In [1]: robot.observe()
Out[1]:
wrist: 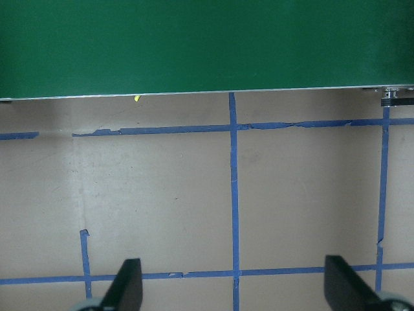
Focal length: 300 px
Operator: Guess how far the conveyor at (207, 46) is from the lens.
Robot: about 382 millimetres
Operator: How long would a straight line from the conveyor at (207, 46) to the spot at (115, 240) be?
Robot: about 336 millimetres
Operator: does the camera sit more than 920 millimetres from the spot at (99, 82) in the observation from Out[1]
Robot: nope
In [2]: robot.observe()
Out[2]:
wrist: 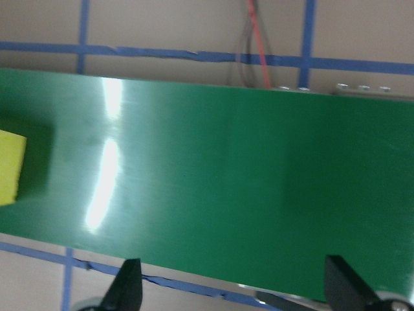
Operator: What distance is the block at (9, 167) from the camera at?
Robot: about 260 millimetres
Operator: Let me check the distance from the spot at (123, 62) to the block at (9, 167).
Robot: about 149 millimetres
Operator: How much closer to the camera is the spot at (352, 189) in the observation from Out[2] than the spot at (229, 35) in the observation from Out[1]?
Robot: 167 millimetres
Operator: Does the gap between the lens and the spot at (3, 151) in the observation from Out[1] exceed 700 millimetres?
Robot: nope
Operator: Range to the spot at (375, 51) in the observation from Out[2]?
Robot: about 269 millimetres
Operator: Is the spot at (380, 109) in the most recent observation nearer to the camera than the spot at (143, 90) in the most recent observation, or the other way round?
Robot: the spot at (380, 109) in the most recent observation
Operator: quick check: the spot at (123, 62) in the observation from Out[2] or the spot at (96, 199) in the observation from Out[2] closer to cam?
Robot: the spot at (96, 199) in the observation from Out[2]
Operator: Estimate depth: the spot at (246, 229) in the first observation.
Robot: about 490 millimetres
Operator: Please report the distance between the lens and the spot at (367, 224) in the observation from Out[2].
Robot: about 212 millimetres
